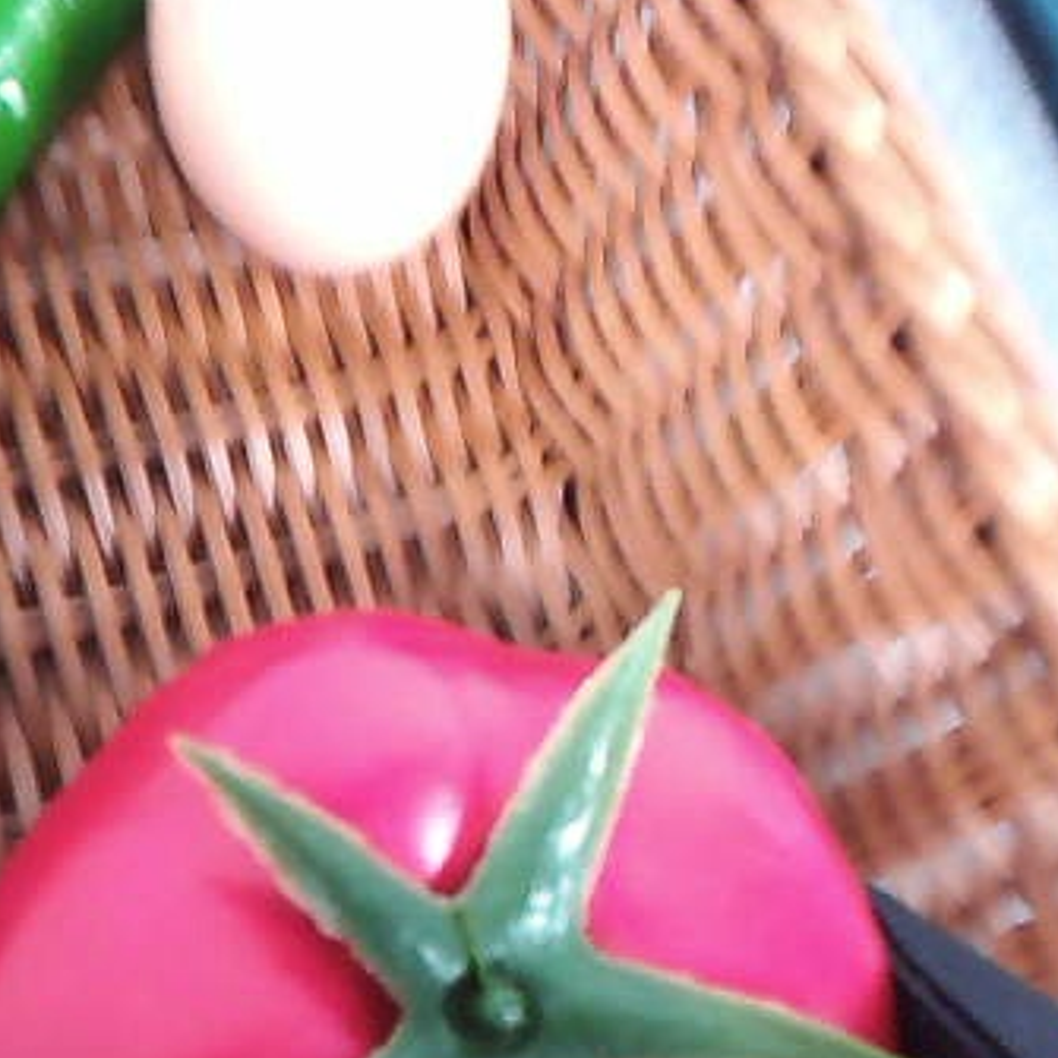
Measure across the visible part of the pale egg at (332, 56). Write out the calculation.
True size: about 4.4 cm
Opposite edges: (150, 56), (510, 56)
Size in the image = 510 - 150 = 360 px
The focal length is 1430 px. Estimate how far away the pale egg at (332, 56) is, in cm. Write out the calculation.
Depth = focal length * true size / size in the image = 1430 * 4.4 / 360 = 17.5 cm
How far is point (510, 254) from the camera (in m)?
0.194
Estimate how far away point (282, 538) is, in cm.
18.8
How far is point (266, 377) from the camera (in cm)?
19.2
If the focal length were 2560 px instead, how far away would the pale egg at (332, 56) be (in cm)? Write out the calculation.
Depth = focal length * true size / size in the image = 2560 * 4.4 / 360 = 31.3 cm
